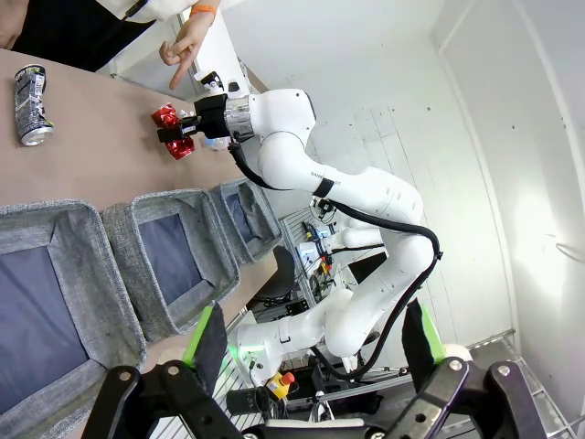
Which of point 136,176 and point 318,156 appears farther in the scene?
point 318,156

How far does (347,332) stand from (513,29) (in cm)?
230.3

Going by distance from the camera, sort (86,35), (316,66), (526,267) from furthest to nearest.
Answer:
1. (316,66)
2. (526,267)
3. (86,35)

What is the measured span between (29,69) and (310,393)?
2676mm

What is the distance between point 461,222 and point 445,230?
8.05 inches

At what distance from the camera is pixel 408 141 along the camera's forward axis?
3.36 meters

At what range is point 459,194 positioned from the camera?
3.34 meters

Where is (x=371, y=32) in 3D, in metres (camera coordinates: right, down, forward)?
(0.745, -1.902, 2.846)

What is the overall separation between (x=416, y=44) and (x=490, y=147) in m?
1.40

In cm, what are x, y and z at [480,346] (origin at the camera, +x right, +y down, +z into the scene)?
(235.4, 155.1, 359.7)

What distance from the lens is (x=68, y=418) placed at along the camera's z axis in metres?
0.23

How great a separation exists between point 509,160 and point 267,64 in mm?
2537

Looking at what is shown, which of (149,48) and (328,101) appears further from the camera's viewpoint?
(328,101)

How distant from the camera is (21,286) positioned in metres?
0.29

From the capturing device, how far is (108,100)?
0.55m

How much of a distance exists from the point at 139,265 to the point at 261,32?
8.884 ft

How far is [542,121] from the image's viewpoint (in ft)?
5.91

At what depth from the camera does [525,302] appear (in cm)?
295.0

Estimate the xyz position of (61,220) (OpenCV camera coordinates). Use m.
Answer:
(-0.307, -0.005, 0.358)

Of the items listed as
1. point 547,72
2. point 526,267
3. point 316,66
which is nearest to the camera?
point 547,72

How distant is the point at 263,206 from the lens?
1.04 metres

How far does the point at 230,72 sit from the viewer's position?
1440mm
